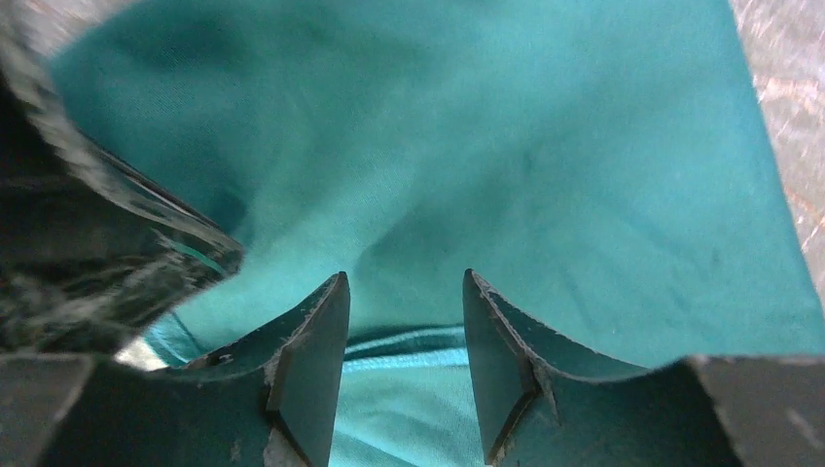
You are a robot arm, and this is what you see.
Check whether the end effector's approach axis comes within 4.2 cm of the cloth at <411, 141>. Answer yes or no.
yes
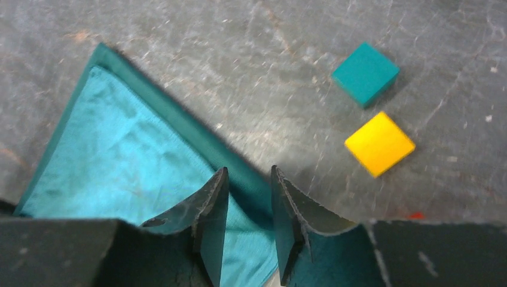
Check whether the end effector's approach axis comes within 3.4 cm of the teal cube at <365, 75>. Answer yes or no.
no
